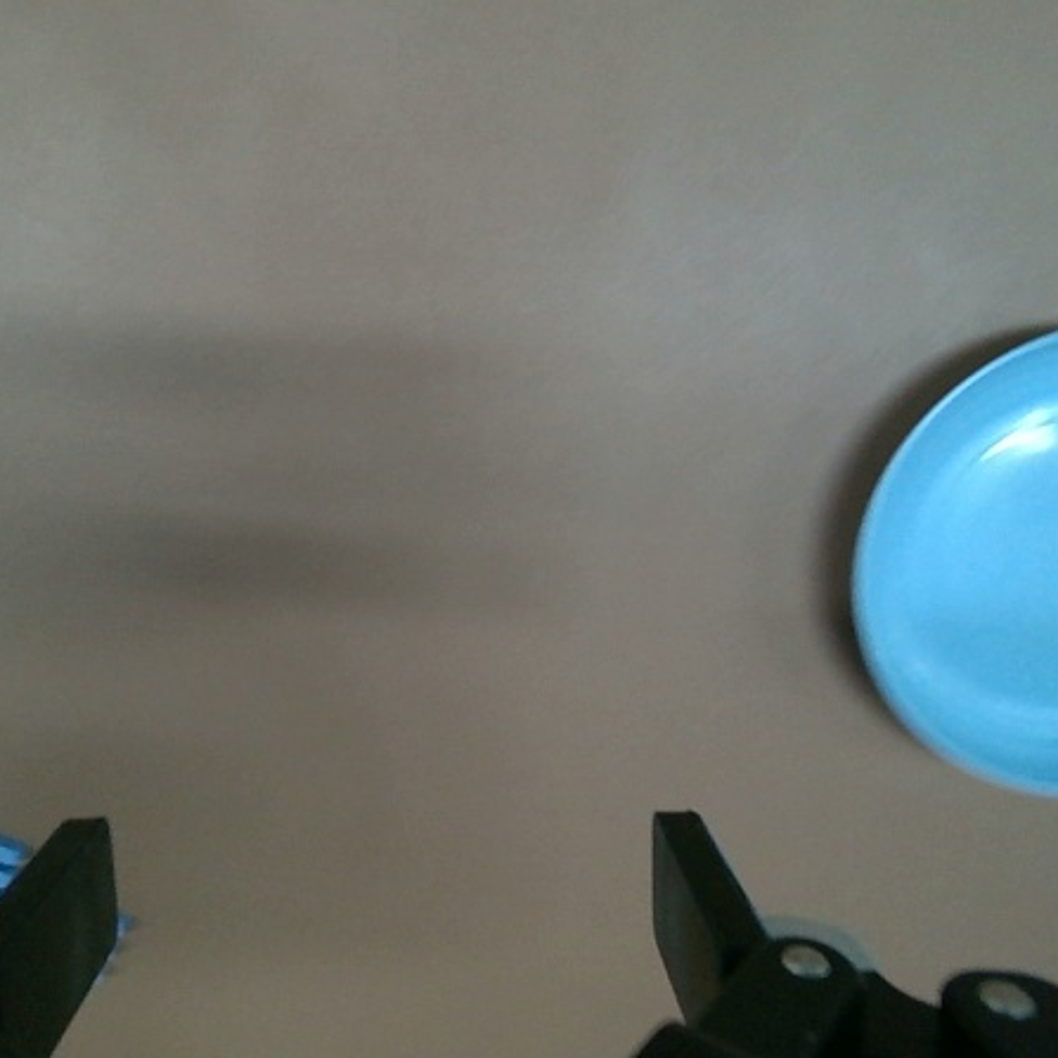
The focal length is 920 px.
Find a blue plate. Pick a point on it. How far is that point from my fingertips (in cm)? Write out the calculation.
Where the fingertips would meet: pixel (384, 826), depth: about 16.4 cm
Blue plate: pixel (1026, 550), depth: about 38.4 cm
Forward = object depth - fingertip depth = 38.4 - 16.4 = 22.0 cm
Right of the fingertips: about 25.6 cm
Down from the fingertips: about -3.6 cm
Total distance = sqrt(forward^2 + right^2 + down^2) = sqrt(22.0^2 + 25.6^2 + (-3.6)^2) = 33.9 cm
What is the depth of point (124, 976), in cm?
45.6
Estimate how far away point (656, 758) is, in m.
0.416
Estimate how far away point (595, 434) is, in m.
0.392
